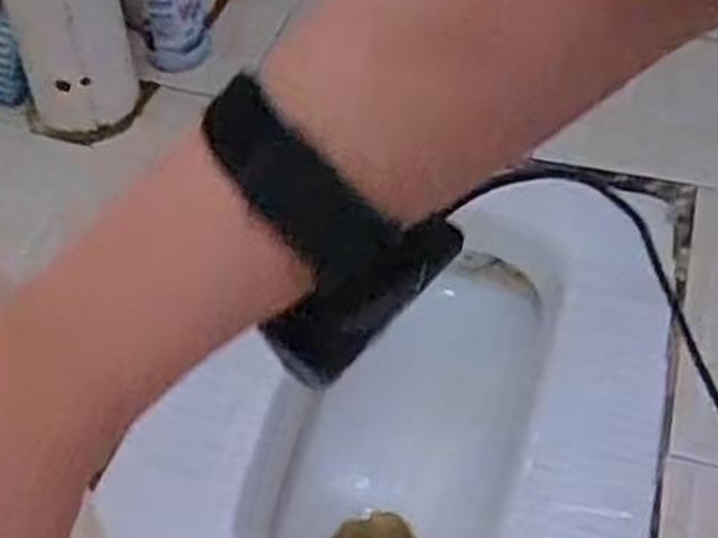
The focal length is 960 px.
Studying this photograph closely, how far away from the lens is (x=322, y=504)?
0.835m

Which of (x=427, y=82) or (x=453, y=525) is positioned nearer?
(x=427, y=82)

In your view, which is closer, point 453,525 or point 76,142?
point 453,525

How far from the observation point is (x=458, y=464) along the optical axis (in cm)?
83.7

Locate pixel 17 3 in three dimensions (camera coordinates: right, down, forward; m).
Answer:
(-0.311, -0.242, 0.857)

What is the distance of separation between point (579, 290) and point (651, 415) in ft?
0.381

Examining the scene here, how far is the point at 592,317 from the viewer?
0.805 meters

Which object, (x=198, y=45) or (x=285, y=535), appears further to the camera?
(x=198, y=45)

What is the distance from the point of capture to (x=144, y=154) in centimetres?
100.6

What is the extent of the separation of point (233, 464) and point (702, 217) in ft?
1.561

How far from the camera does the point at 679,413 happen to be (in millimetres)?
759

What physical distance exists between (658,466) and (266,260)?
0.578 meters

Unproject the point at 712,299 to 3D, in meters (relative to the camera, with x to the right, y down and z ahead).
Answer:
(0.292, 0.024, 0.804)

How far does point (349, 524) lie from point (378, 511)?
27mm

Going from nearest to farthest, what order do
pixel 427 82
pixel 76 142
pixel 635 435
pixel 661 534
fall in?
pixel 427 82, pixel 661 534, pixel 635 435, pixel 76 142

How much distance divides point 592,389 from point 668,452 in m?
0.075

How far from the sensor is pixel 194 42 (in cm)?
100.7

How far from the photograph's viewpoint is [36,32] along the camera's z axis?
0.875 meters

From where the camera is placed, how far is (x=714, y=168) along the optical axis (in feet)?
2.933

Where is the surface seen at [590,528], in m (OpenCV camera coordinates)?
(0.169, 0.190, 0.719)

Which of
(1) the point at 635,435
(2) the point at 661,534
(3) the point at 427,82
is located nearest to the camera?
(3) the point at 427,82

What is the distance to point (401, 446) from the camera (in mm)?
843

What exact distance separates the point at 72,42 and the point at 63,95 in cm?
5.7
